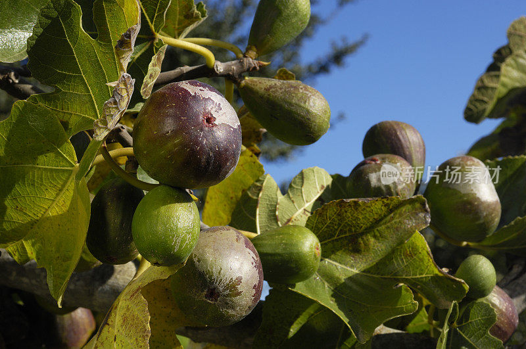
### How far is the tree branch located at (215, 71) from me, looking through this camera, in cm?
37

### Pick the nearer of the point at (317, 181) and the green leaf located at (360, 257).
green leaf located at (360, 257)

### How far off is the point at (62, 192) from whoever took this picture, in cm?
33

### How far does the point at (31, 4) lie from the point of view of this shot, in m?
0.34

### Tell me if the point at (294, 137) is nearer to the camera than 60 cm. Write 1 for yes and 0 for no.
1

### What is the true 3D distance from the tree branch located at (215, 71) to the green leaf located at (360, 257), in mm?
116

